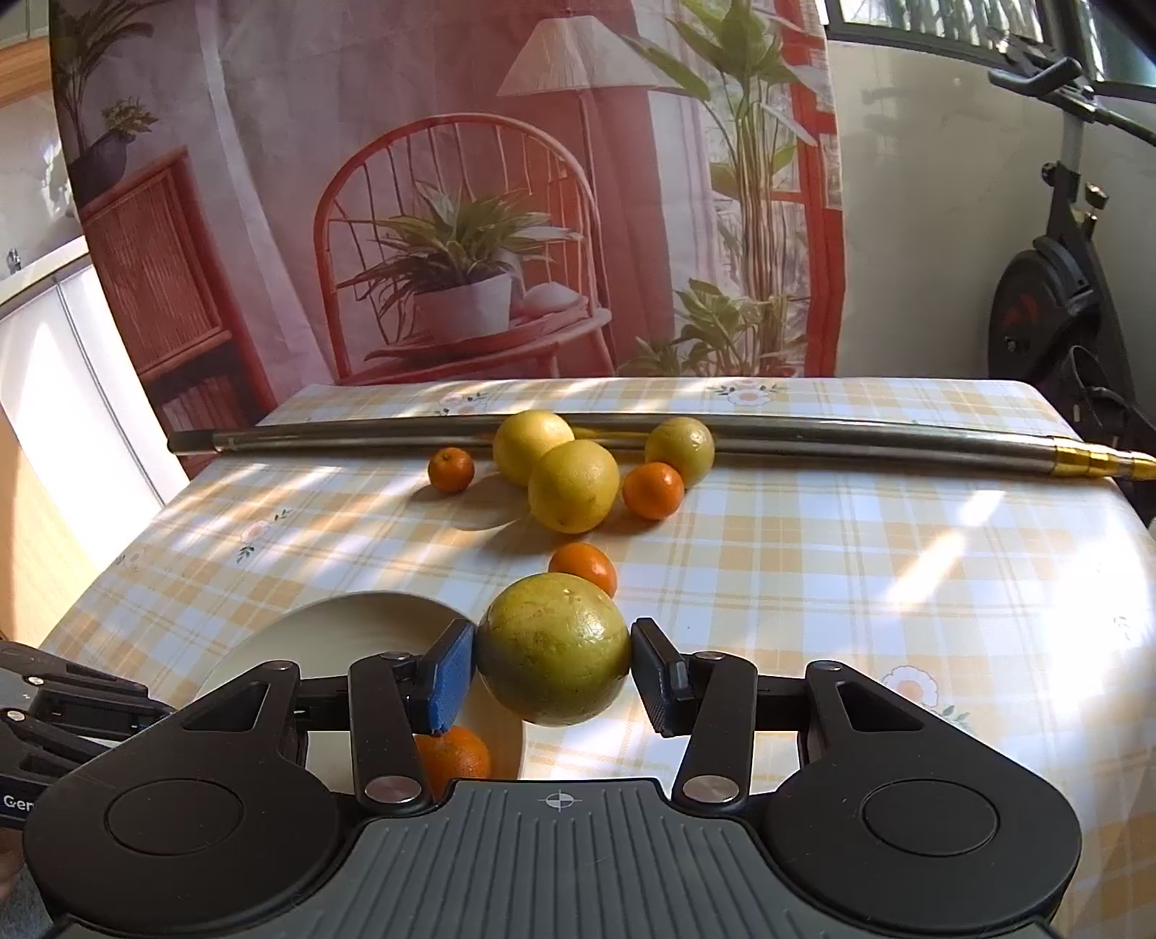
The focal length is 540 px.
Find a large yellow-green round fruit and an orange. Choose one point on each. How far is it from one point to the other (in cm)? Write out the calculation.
Large yellow-green round fruit: at (527, 435), depth ≈ 35.8 cm
Orange: at (579, 559), depth ≈ 27.8 cm
Offset in the image plane ≈ 8.0 cm
Depth offset = 35.8 - 27.8 = 8.0 cm
Straight-line distance = √(offset in the image plane² + depth offset²) = √(8.0² + 8.0²) = 11.3 cm
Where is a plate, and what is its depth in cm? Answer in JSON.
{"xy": [331, 633], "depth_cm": 28.7}
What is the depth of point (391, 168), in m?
0.588
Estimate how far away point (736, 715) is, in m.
0.073
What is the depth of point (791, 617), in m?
0.255
